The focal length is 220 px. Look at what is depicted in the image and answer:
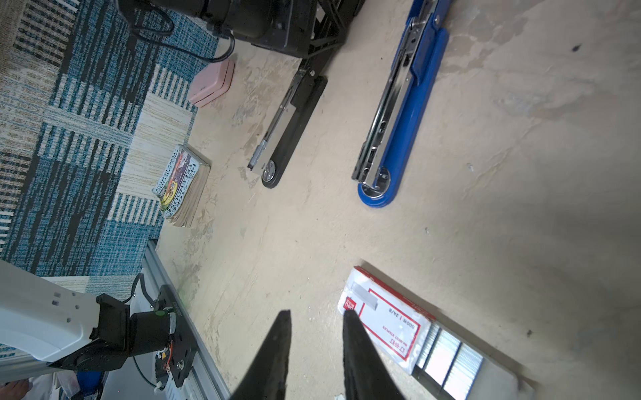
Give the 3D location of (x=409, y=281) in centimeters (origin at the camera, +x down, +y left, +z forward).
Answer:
(6.1, -7.2, 17.6)

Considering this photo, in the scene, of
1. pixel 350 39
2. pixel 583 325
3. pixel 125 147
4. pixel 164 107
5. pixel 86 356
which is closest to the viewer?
pixel 583 325

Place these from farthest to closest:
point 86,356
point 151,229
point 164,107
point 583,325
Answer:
point 151,229
point 164,107
point 86,356
point 583,325

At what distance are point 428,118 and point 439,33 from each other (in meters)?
0.068

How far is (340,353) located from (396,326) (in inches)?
2.62

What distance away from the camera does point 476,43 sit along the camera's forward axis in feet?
0.583

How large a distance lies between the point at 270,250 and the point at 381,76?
0.227 metres

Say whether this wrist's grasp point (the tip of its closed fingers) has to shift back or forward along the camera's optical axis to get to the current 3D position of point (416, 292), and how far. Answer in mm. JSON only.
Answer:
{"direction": "forward", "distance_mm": 76}

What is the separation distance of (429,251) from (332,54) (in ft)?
0.816

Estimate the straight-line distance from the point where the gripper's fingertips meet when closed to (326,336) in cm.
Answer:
14.0

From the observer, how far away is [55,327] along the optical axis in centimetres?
25.9

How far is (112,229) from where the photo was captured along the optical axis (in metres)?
0.584

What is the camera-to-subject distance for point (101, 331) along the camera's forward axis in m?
0.309

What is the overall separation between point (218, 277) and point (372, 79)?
0.344m

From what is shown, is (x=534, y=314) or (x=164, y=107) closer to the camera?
(x=534, y=314)

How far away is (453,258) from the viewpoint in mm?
160

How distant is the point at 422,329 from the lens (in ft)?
0.502

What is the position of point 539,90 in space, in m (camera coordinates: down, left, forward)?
(-0.066, -0.145, 0.147)

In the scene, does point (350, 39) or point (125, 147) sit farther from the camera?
point (125, 147)

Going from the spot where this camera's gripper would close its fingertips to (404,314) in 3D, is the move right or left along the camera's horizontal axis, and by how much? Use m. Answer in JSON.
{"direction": "right", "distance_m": 0.064}

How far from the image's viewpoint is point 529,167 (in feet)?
0.467

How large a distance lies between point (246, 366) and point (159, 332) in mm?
212

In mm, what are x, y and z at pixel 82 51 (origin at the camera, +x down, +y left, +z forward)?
(-295, 505, 482)

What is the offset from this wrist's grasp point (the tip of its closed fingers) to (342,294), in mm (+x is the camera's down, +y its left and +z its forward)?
(29, -23, 102)

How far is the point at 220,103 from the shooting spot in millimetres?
496

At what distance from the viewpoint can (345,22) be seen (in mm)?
271
